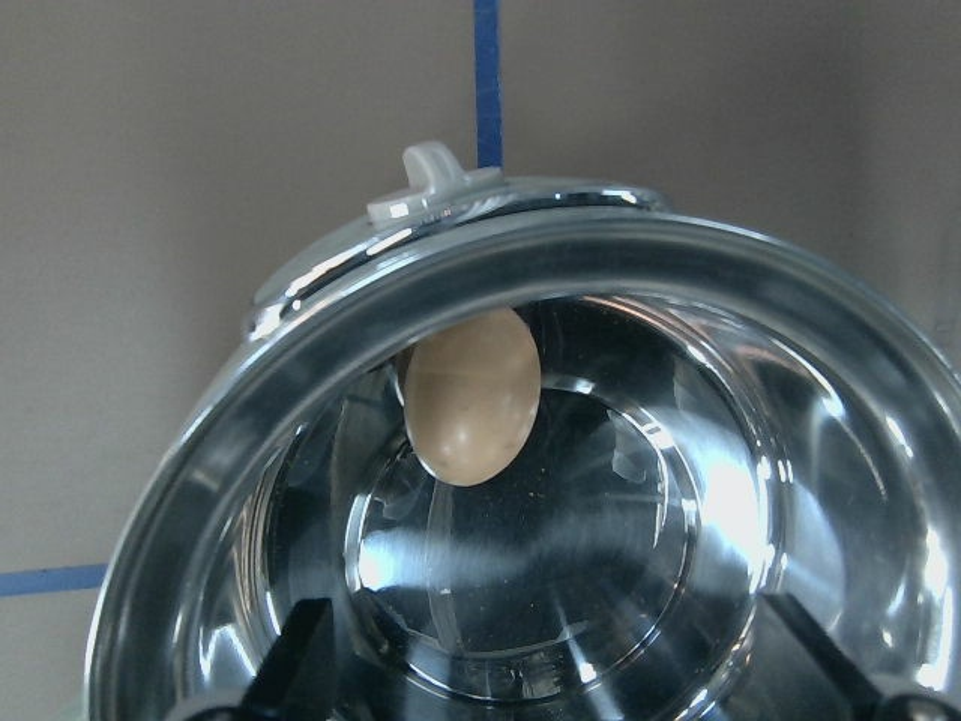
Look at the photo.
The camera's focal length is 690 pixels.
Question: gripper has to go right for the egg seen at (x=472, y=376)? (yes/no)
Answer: no

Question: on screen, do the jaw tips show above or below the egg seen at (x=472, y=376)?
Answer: below

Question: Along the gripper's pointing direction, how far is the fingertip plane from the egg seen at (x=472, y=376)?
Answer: approximately 6.2 centimeters

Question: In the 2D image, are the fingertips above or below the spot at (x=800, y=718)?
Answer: above

